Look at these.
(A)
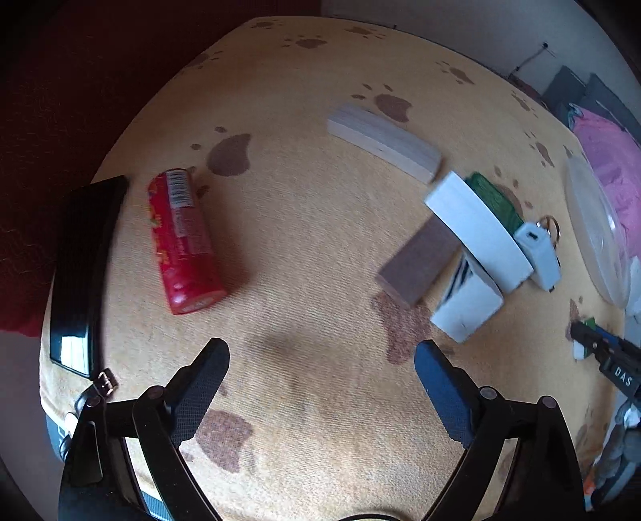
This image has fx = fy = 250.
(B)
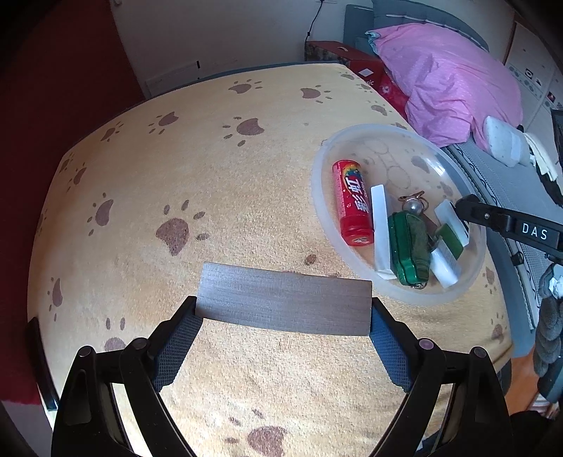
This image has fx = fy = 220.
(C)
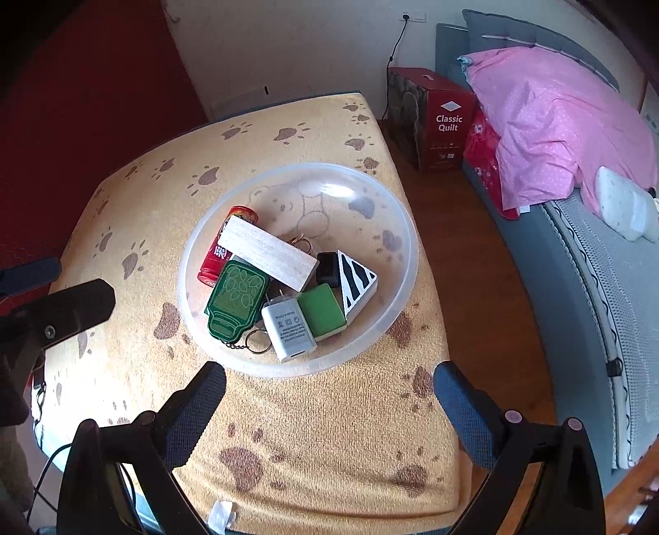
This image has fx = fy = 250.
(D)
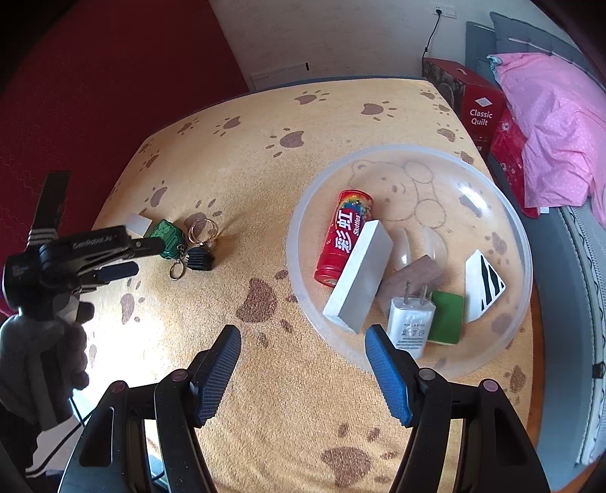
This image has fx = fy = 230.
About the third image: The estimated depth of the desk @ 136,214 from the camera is 34 cm.
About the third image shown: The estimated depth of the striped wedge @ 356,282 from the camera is 20 cm.
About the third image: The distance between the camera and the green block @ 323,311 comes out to 20 cm.
